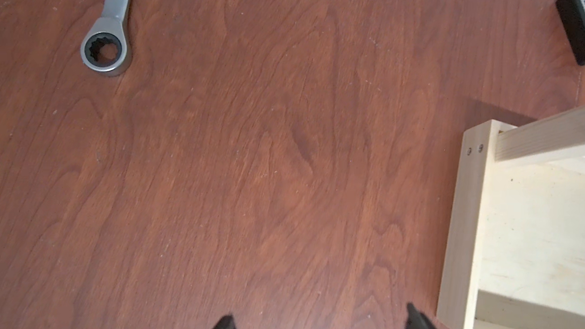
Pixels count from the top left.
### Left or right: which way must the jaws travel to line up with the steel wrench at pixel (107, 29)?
Measured against the claw, the steel wrench lies left.

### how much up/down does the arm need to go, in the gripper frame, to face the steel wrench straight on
Viewed through the wrist-mounted camera, the steel wrench is displaced vertically from the gripper's boresight by 6.1 centimeters up.

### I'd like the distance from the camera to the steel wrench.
From the viewpoint of this photo, the steel wrench is 23.6 centimeters away.

